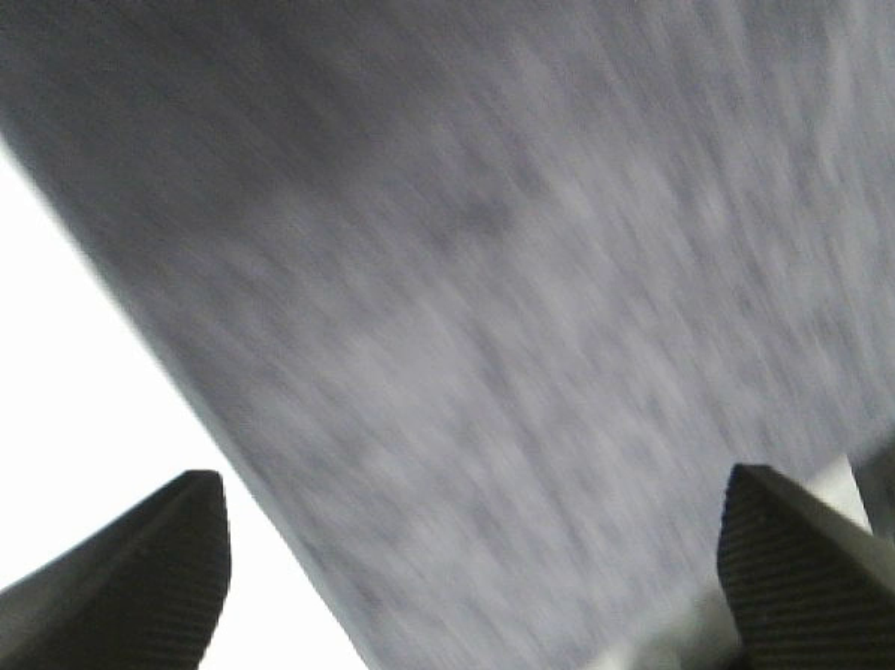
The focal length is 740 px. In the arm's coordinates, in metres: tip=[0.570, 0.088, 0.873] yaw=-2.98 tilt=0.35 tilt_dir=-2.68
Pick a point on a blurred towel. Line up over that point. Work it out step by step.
Blurred towel: pixel (524, 346)
Spot straight below the gripper: (327, 314)
Offset right in the picture ≈ 0.074 m
Offset up in the picture ≈ -0.018 m
Picture right, in the arm's axes = (cos(yaw), sin(yaw)) = (cos(-2.98), sin(-2.98)) = (-0.987, -0.161)
Picture up, in the arm's axes = (-sin(yaw), cos(yaw)) = (0.161, -0.987)
Move = offset right · picture right + offset up · picture up = 0.074 · (-0.987, -0.161) + (-0.018) · (0.161, -0.987) = (-0.076, 0.006) m
Goal = tip + move = (0.570, 0.088) + (-0.076, 0.006) = (0.494, 0.094) m
Distance to move = √((-0.076)² + 0.006²) = 0.076 m
Lined up to begin with (within 0.02 m)? 0.076 ≥ 0.02, so no
